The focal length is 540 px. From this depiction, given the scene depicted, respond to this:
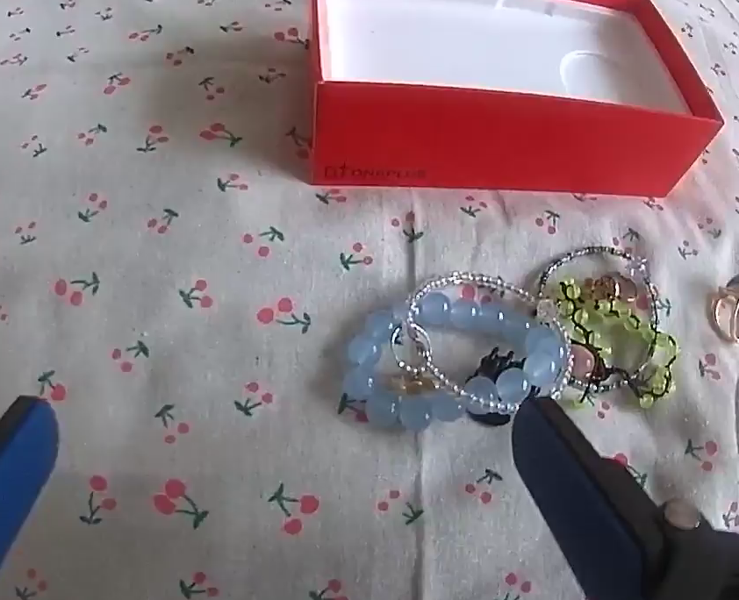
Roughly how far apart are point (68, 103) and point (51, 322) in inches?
4.42

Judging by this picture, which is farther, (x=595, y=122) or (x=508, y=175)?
(x=508, y=175)

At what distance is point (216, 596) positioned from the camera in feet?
0.480

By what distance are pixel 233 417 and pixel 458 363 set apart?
80mm

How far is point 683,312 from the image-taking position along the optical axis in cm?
21.1

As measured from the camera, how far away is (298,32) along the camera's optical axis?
25.0 cm

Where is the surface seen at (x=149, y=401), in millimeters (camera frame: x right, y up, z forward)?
(-74, -36, 173)

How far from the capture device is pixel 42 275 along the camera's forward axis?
0.183 metres

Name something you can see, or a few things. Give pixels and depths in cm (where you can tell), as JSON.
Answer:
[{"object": "blue bead bracelet", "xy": [374, 374]}, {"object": "green bead bracelet", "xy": [648, 353]}, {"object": "open red box", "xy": [495, 142], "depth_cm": 19.6}]

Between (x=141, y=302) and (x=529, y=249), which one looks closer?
(x=141, y=302)

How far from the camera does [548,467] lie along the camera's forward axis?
0.321 feet

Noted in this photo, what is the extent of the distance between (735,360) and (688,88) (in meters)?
0.124

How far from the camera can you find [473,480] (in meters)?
0.172

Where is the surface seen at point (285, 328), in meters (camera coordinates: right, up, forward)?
(-0.029, -0.010, 0.190)

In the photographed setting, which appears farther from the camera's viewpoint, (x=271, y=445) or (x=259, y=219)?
(x=259, y=219)

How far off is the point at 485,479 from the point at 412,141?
0.402 feet

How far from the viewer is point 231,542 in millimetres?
155

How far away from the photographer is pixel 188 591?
14.6cm
